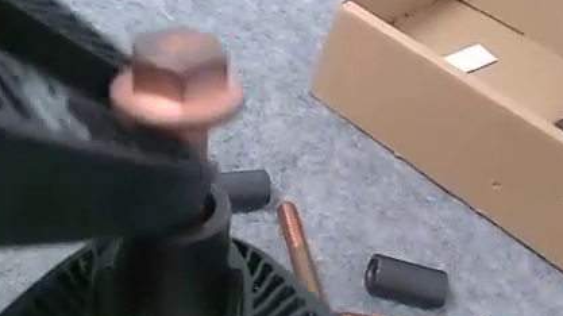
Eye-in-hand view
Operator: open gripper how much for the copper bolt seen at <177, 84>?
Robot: 19 mm.
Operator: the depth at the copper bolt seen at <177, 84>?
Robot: 93 mm.
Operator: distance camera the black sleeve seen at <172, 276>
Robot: 115 mm.
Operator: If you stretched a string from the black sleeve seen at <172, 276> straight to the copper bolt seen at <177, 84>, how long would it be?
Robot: 40 mm.
